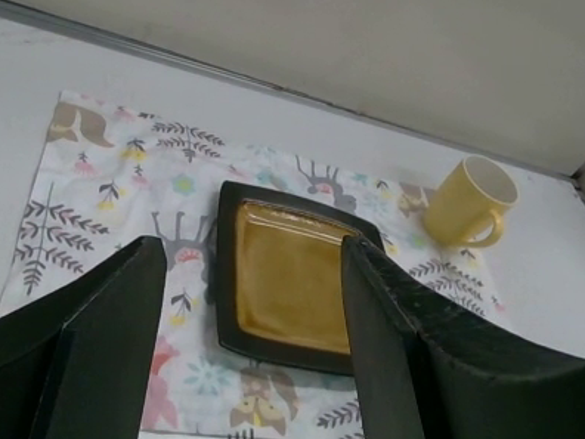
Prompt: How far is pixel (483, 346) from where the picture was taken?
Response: 7.8 centimeters

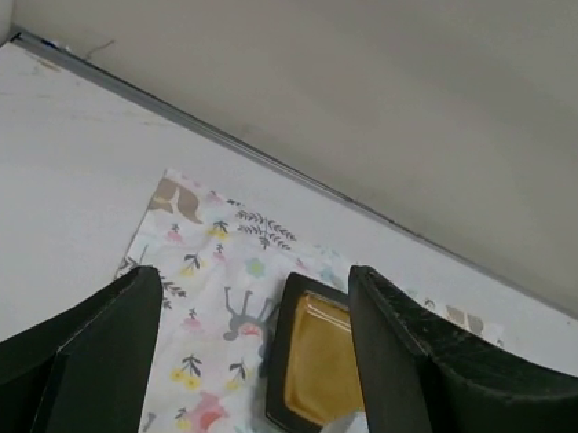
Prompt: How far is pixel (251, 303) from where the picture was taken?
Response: 59.3 centimeters

